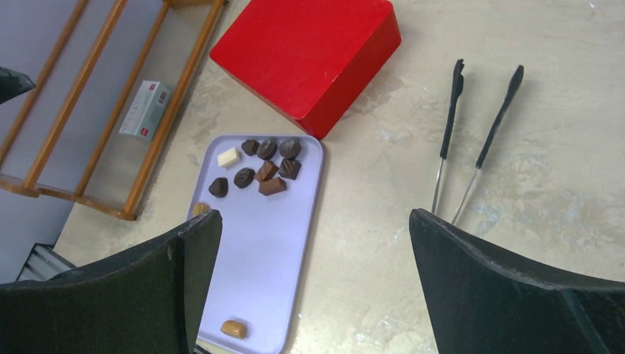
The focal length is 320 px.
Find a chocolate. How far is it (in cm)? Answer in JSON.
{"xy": [217, 188], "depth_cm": 50.2}
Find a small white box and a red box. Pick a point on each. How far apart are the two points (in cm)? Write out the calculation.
Small white box: at (139, 125), depth: about 57.7 cm
Red box: at (304, 51), depth: about 44.9 cm
Offset in the image plane: about 31.6 cm
Depth offset = 57.7 - 44.9 = 12.8 cm
Distance = sqrt(offset in the image plane^2 + depth offset^2) = sqrt(31.6^2 + 12.8^2) = 34.1 cm
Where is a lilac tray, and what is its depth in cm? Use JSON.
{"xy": [253, 289], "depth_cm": 44.1}
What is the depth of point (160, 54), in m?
0.711
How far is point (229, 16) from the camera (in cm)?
65.3
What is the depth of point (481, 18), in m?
0.429
